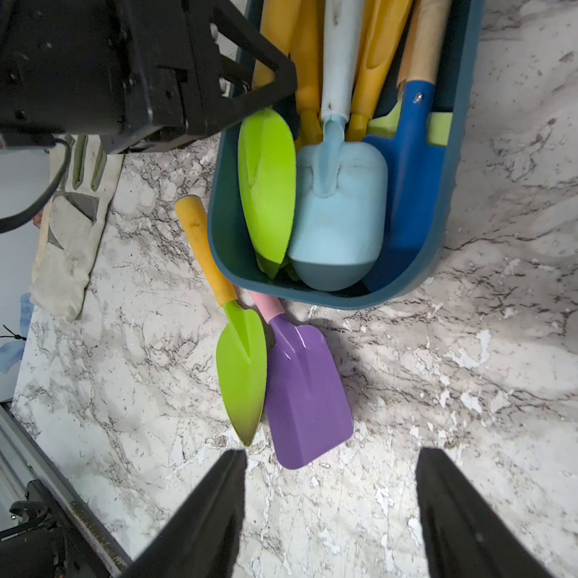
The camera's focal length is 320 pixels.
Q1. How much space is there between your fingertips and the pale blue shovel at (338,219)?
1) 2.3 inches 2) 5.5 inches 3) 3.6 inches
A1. 2)

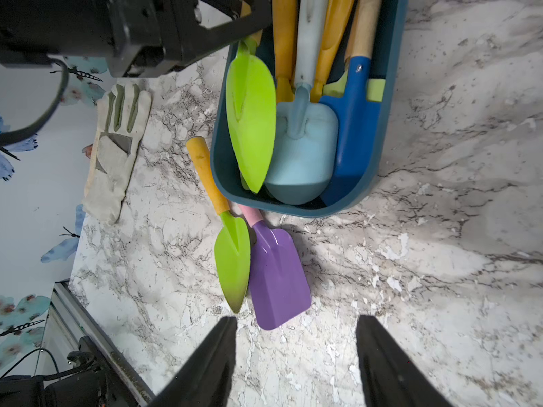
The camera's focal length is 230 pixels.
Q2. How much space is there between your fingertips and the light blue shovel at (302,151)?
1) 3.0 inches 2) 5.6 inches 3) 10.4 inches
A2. 2)

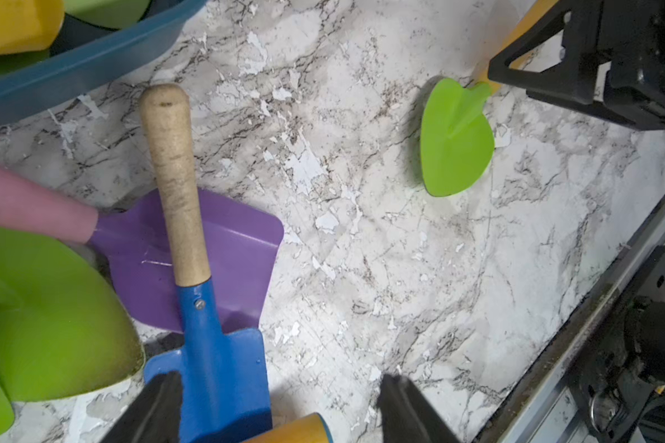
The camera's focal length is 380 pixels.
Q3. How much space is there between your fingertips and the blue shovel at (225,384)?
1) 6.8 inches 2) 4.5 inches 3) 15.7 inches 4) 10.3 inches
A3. 2)

